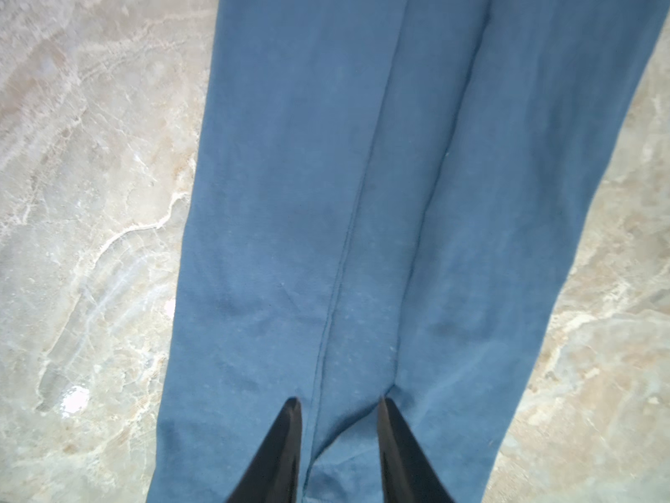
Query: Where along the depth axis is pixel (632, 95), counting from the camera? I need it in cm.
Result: About 16.6 cm.
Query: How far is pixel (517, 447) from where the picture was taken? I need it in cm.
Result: About 20.1 cm.
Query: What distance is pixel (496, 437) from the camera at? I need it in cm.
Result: About 19.9 cm.
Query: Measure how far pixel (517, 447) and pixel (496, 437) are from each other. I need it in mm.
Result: About 19 mm.
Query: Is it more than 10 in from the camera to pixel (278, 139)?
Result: Nope.
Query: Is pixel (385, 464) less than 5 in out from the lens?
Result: Yep.
